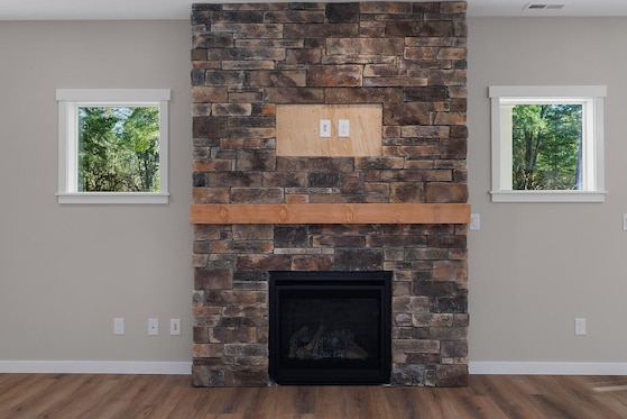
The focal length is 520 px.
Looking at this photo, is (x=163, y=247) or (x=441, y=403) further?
(x=163, y=247)

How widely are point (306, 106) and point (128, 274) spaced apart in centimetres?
187

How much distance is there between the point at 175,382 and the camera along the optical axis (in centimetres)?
374

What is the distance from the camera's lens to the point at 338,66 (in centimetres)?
362

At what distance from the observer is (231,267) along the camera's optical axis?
3.64m

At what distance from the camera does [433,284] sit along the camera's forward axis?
143 inches

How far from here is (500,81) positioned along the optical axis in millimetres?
3919

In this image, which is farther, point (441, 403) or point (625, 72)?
point (625, 72)

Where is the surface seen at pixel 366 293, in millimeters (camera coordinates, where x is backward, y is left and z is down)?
(-3660, -374, 597)

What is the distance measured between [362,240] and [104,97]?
7.41 ft

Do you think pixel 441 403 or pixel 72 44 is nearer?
pixel 441 403

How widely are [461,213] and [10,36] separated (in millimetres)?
3655

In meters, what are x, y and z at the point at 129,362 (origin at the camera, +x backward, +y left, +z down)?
(-3.94, 1.40, 1.16)

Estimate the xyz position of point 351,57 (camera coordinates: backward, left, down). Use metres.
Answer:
(-3.62, -0.27, -1.06)

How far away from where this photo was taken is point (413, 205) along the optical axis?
11.6 ft

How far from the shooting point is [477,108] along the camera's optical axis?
154 inches

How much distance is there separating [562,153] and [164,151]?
3100 mm

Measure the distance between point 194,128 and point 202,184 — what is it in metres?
0.40

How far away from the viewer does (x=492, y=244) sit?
3.93m

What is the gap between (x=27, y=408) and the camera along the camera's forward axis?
127 inches

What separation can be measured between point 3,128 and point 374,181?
9.45 ft
